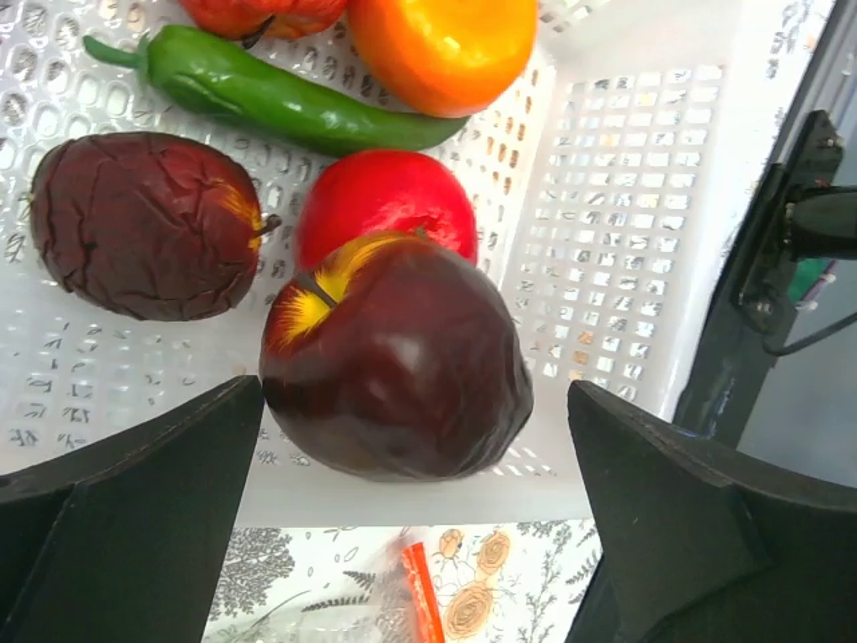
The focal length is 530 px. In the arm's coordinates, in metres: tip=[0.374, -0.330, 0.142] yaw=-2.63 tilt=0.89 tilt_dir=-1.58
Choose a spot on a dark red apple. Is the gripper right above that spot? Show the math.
Dark red apple: pixel (395, 354)
Going straight down, the gripper lands at: (413, 389)
Error right in the picture: about -0.016 m
Error up in the picture: about 0.015 m
Picture right, in the arm's axes = (cos(yaw), sin(yaw)) = (cos(-2.63), sin(-2.63)) = (-0.872, -0.490)
Picture up, in the arm's axes = (-sin(yaw), cos(yaw)) = (0.490, -0.872)
Move = error right * picture right + error up * picture up = -0.016 * (-0.872, -0.490) + 0.015 * (0.490, -0.872) = (0.021, -0.005) m
Target = tip + move = (0.374, -0.330) + (0.021, -0.005) = (0.395, -0.335) m
Length of the move = sqrt(0.021^2 + (-0.005)^2) = 0.022 m
Lined up (within 0.02 m)? 0.022 >= 0.02, so no
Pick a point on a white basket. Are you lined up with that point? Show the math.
White basket: pixel (630, 176)
Going straight down, the gripper lands at: (413, 389)
Error right in the picture: about 0.158 m
Error up in the picture: about 0.077 m
Picture right, in the arm's axes = (cos(yaw), sin(yaw)) = (cos(-2.63), sin(-2.63)) = (-0.872, -0.490)
Picture up, in the arm's axes = (-sin(yaw), cos(yaw)) = (0.490, -0.872)
Move = error right * picture right + error up * picture up = 0.158 * (-0.872, -0.490) + 0.077 * (0.490, -0.872) = (-0.100, -0.145) m
Target = tip + move = (0.374, -0.330) + (-0.100, -0.145) = (0.274, -0.475) m
Length of the move = sqrt((-0.100)^2 + (-0.145)^2) = 0.176 m
Lined up (within 0.02 m)? 0.176 >= 0.02, so no
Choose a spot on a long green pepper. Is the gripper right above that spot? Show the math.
Long green pepper: pixel (269, 94)
Going straight down, the gripper lands at: (413, 389)
Error right in the picture: about -0.015 m
Error up in the picture: about 0.097 m
Picture right, in the arm's axes = (cos(yaw), sin(yaw)) = (cos(-2.63), sin(-2.63)) = (-0.872, -0.490)
Picture up, in the arm's axes = (-sin(yaw), cos(yaw)) = (0.490, -0.872)
Move = error right * picture right + error up * picture up = -0.015 * (-0.872, -0.490) + 0.097 * (0.490, -0.872) = (0.061, -0.077) m
Target = tip + move = (0.374, -0.330) + (0.061, -0.077) = (0.435, -0.407) m
Length of the move = sqrt(0.061^2 + (-0.077)^2) = 0.098 m
Lined up (within 0.02 m)? 0.098 >= 0.02, so no
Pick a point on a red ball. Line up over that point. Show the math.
Red ball: pixel (384, 201)
Going straight down, the gripper lands at: (413, 389)
Error right in the picture: about 0.018 m, after correcting for the viewing angle (in raw pixels, the point is left of the landing spot)
Error up in the picture: about 0.057 m
Picture right, in the arm's axes = (cos(yaw), sin(yaw)) = (cos(-2.63), sin(-2.63)) = (-0.872, -0.490)
Picture up, in the arm's axes = (-sin(yaw), cos(yaw)) = (0.490, -0.872)
Move = error right * picture right + error up * picture up = 0.018 * (-0.872, -0.490) + 0.057 * (0.490, -0.872) = (0.012, -0.059) m
Target = tip + move = (0.374, -0.330) + (0.012, -0.059) = (0.386, -0.389) m
Length of the move = sqrt(0.012^2 + (-0.059)^2) = 0.060 m
Already lined up (within 0.02 m)? 0.060 >= 0.02, so no
